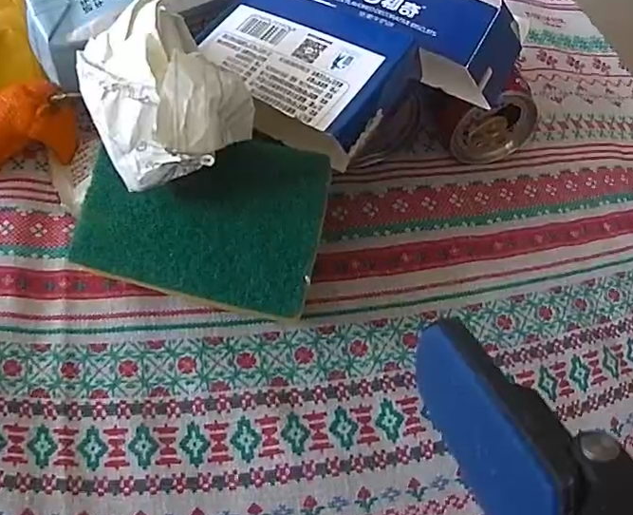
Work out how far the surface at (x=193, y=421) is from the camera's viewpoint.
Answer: Around 20.0 cm
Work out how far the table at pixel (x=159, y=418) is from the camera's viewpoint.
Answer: Around 19.9 cm
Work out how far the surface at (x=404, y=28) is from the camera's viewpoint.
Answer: Around 23.8 cm
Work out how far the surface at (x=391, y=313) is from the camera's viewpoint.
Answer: Around 23.7 cm
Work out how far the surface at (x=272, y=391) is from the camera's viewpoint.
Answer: Around 21.1 cm
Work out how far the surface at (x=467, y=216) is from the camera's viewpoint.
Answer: Around 26.9 cm
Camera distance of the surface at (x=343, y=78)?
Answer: Around 20.9 cm
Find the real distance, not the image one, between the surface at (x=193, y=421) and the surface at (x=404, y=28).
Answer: Around 18.0 cm
